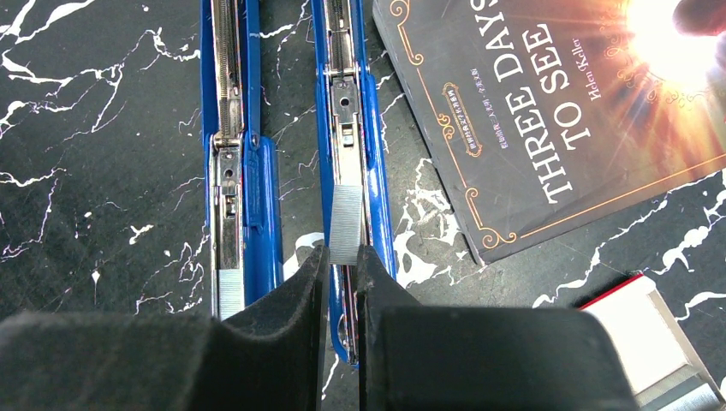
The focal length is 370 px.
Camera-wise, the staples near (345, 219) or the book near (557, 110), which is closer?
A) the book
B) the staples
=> B) the staples
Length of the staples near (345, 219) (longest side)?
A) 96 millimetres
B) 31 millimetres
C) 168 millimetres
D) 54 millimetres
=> B) 31 millimetres
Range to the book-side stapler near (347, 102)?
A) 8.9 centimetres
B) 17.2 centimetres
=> B) 17.2 centimetres
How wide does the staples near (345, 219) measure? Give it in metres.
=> 0.012 metres
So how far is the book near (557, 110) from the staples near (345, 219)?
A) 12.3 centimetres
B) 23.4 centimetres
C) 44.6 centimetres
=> A) 12.3 centimetres
